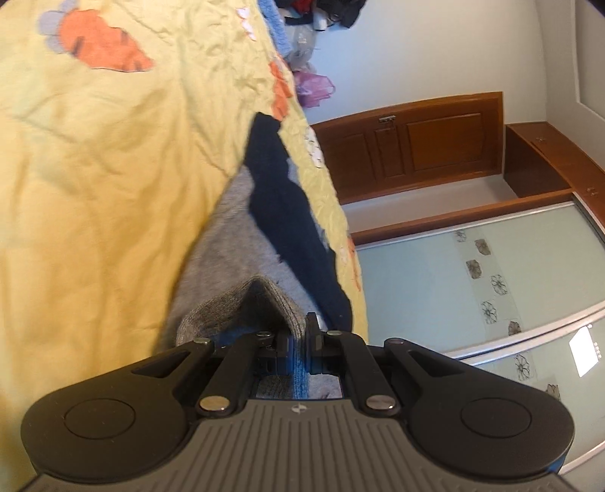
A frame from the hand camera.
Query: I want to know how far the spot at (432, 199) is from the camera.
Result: 246.0 centimetres
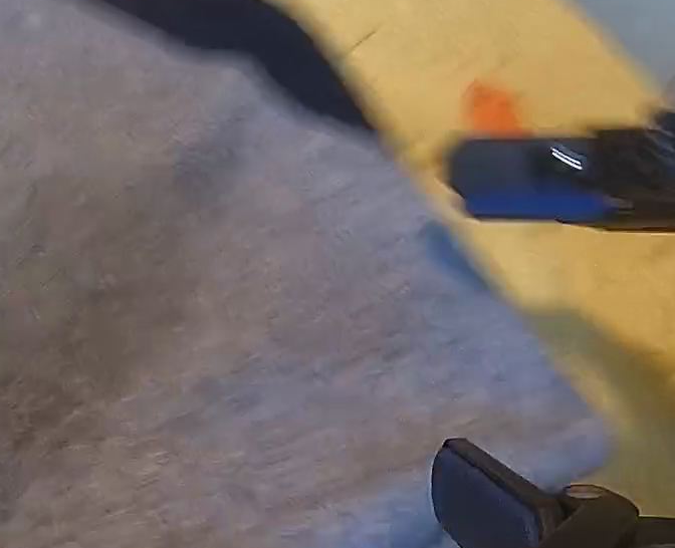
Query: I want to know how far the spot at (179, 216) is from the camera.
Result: 20.1 centimetres
